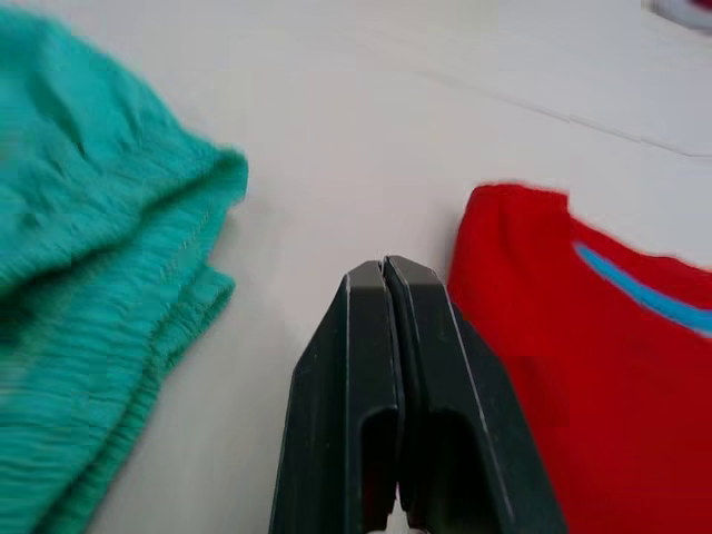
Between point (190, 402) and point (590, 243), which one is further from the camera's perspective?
point (590, 243)

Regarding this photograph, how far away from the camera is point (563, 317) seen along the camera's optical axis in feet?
0.49

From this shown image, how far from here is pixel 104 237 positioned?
0.11 metres

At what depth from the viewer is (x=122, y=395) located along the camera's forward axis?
0.328ft

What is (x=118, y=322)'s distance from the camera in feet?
0.34

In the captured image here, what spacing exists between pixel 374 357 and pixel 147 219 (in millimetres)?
92

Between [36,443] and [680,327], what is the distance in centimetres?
19.2

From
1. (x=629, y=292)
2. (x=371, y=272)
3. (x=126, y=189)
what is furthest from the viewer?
(x=629, y=292)

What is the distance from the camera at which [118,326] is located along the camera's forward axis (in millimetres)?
104

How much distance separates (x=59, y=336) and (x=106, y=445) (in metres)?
0.03

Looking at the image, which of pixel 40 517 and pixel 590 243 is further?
pixel 590 243

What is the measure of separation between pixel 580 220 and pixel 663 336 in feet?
0.17

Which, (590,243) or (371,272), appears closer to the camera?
(371,272)

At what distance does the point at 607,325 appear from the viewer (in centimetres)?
15.1

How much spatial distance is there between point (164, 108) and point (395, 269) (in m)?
0.11

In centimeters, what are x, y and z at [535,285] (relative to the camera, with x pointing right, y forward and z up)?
(6.4, 15.5, -0.8)

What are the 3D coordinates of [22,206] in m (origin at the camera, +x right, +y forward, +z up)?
(-0.085, 0.111, 0.014)

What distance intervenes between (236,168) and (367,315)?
0.313 ft

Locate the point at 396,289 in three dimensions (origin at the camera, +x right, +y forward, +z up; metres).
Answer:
(0.007, 0.074, -0.005)

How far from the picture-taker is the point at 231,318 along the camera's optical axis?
132 millimetres

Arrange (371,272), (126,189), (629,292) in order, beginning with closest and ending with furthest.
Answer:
(371,272) → (126,189) → (629,292)

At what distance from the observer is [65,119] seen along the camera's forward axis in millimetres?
130

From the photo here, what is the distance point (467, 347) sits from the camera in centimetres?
6.4
